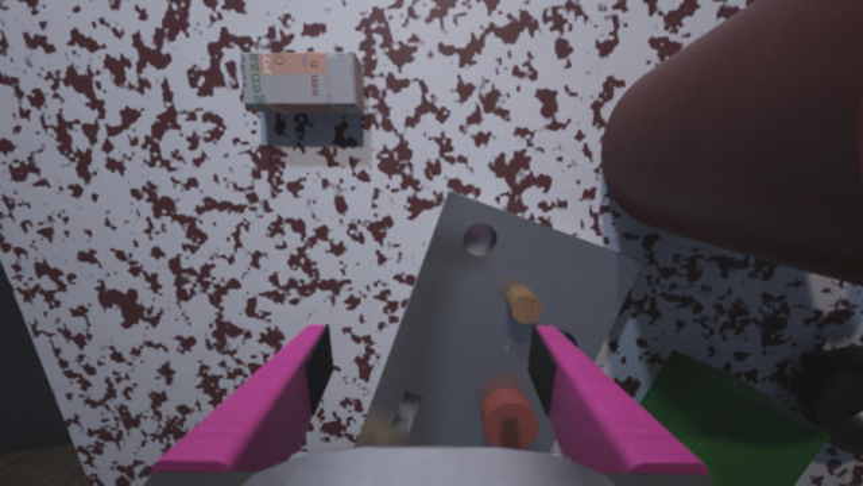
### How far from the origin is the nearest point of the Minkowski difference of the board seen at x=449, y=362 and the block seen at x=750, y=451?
approx. 5 centimeters

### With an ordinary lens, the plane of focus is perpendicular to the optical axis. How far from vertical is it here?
approx. 80°

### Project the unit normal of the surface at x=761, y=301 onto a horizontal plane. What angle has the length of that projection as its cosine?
approx. 90°

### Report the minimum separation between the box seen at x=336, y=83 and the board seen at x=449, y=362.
approx. 6 centimeters

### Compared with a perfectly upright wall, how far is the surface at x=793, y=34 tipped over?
approx. 1°

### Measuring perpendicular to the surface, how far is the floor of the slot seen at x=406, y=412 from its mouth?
approx. 1 centimeter

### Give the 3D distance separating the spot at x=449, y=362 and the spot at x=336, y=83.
approx. 15 centimeters

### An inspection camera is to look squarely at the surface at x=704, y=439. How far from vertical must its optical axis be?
approx. 90°

